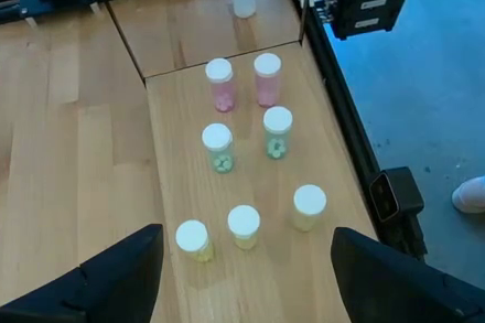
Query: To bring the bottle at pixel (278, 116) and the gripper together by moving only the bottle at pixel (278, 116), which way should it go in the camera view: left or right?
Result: Left
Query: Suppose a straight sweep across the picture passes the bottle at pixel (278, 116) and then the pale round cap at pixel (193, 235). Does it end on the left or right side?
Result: Left
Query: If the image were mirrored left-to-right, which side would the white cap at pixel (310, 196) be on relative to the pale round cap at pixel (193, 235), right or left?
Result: Left
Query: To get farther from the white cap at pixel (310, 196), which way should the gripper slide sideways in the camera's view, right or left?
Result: Left
